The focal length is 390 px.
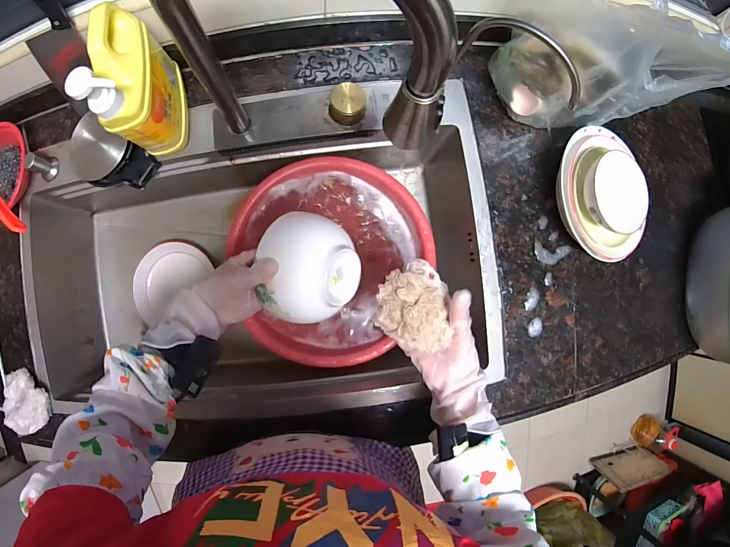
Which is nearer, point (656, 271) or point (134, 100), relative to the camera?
point (134, 100)

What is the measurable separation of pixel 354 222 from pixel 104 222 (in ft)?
1.681

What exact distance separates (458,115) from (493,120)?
0.055 m

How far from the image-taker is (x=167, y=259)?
0.668 m

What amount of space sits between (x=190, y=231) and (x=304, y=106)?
0.344 m

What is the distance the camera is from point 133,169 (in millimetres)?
473

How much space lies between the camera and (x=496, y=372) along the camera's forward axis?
53.1cm

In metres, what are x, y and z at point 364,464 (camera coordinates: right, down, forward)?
(0.003, 0.206, 0.385)

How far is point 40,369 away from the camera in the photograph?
0.473 meters

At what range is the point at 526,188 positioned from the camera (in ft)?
1.734

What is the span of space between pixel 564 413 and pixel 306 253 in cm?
132.0

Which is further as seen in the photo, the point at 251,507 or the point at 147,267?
the point at 147,267

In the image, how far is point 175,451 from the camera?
48.7 cm

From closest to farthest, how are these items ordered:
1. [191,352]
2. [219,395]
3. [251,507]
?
[251,507], [191,352], [219,395]

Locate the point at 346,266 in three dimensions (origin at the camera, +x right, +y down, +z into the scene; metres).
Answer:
(-0.024, -0.009, 0.506)

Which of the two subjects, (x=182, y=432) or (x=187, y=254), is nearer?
(x=182, y=432)

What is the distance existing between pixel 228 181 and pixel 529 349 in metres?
0.584

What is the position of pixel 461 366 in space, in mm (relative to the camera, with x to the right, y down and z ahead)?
(114, 110, 443)

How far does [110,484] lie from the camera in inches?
9.12

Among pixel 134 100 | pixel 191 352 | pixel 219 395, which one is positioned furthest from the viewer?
pixel 219 395

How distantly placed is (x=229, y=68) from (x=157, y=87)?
6.47 inches

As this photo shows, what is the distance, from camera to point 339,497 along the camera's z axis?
261 mm

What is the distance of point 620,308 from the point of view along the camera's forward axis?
1.797 feet
